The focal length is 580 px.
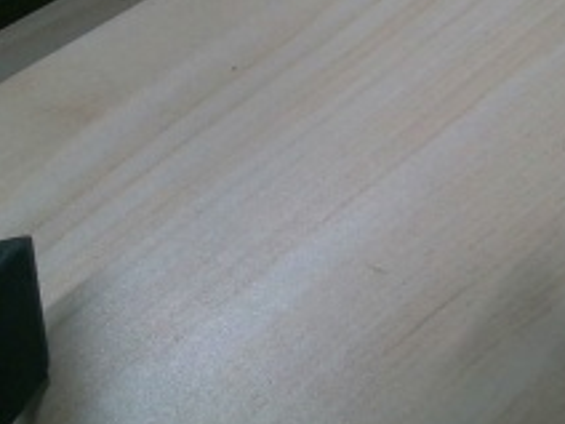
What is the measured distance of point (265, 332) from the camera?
4.17 inches

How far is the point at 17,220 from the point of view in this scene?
106 millimetres

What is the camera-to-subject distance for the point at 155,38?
0.434 feet

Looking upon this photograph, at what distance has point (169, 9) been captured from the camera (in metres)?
0.137

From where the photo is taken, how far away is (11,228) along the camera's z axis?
0.105 m

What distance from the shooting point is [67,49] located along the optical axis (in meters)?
0.132
